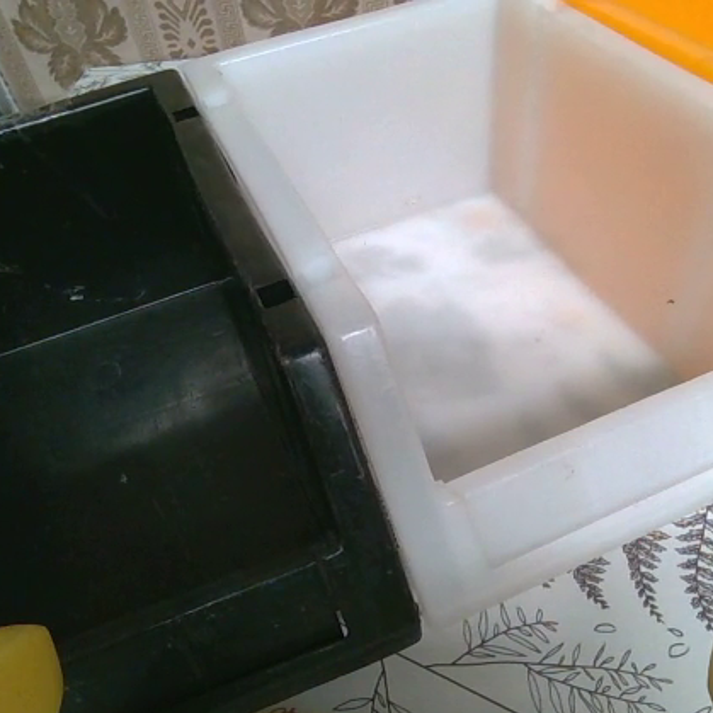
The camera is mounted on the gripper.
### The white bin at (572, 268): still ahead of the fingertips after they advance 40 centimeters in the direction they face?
No

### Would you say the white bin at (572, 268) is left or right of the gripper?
Right

